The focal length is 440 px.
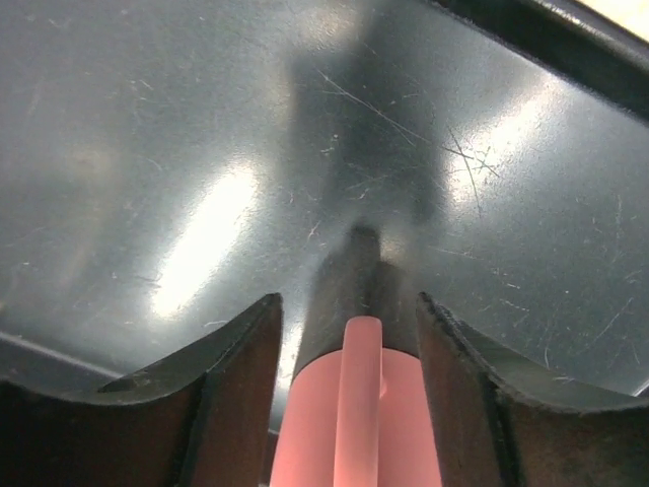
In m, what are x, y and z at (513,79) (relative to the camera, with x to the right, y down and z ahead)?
(0.061, -0.053, 0.140)

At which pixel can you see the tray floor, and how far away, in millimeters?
(166,152), 166 millimeters

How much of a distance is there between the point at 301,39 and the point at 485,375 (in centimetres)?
11.5

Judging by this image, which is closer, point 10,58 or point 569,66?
point 569,66

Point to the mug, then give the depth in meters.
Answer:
[359,426], 0.142 meters

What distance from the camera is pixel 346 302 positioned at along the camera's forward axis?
0.19 metres

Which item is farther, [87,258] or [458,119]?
[87,258]

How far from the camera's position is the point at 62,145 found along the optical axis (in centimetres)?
17.0

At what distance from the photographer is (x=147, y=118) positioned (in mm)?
161

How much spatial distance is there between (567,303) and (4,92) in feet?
0.75

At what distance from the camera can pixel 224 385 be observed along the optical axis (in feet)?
0.29

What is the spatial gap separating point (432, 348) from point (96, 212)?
143 millimetres

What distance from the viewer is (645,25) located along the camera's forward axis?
12.9 cm

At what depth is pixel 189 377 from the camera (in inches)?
3.14

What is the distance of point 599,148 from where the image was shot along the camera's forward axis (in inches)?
5.77

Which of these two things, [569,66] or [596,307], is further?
[596,307]

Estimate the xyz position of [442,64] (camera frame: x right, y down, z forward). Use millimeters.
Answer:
(38, -58, 140)

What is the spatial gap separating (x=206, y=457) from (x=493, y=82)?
0.438ft

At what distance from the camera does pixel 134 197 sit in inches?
6.97
